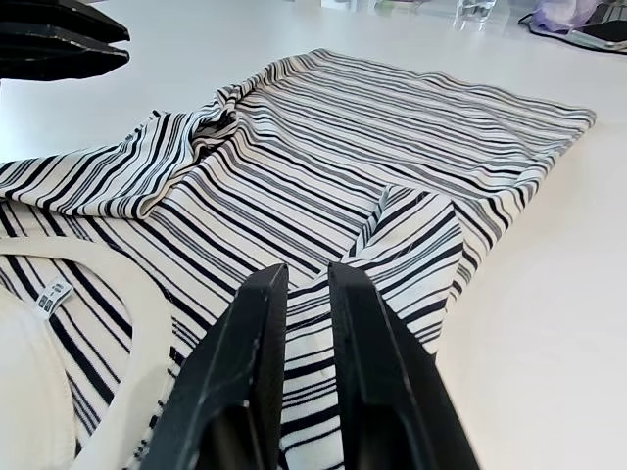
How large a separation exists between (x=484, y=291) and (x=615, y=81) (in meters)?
0.40

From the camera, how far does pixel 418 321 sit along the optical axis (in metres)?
0.13

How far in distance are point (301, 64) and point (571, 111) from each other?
29.4cm

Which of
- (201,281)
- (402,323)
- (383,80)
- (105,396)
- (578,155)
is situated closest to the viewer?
(402,323)

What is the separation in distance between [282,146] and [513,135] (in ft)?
0.65

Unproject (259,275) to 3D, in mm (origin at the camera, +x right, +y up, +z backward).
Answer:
(-16, -7, -89)

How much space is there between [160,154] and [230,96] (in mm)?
99

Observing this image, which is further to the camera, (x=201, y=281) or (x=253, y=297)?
(x=201, y=281)

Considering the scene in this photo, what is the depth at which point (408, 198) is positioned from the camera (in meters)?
0.17

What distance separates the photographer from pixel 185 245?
0.570 feet

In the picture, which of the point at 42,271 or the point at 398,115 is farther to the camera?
the point at 398,115

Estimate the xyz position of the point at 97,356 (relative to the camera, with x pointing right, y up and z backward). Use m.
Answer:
(-0.095, -0.046, -0.131)

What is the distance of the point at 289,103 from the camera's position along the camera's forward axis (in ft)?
1.01

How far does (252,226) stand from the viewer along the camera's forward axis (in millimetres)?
185

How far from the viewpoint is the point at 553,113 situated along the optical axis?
0.933 feet

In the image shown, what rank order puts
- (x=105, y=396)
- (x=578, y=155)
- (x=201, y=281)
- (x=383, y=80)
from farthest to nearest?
(x=383, y=80) > (x=578, y=155) > (x=201, y=281) > (x=105, y=396)

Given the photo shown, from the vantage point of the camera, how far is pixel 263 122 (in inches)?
10.61

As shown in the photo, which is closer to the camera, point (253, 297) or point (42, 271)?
point (253, 297)

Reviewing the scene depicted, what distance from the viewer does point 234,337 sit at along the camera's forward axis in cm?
6.4

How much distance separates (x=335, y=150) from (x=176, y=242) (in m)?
0.15

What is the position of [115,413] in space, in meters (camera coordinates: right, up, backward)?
(-0.076, -0.063, -0.115)

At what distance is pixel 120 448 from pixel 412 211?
0.17 metres

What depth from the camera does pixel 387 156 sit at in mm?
240
